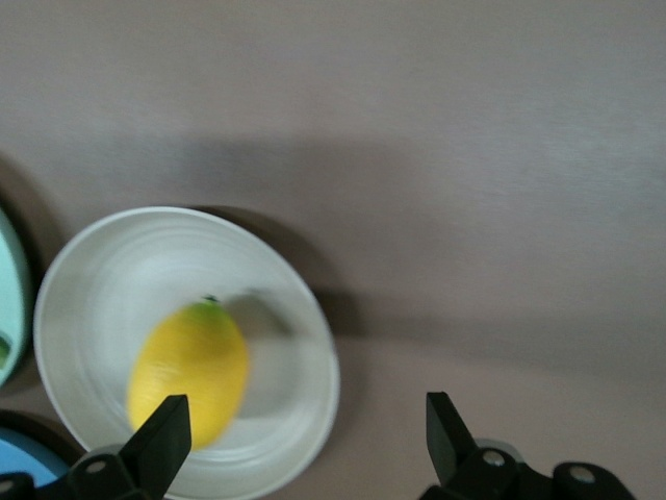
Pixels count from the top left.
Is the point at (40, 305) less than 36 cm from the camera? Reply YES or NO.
YES
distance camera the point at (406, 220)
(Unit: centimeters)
22.6 cm
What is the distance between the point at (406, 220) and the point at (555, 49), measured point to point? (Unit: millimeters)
111 mm
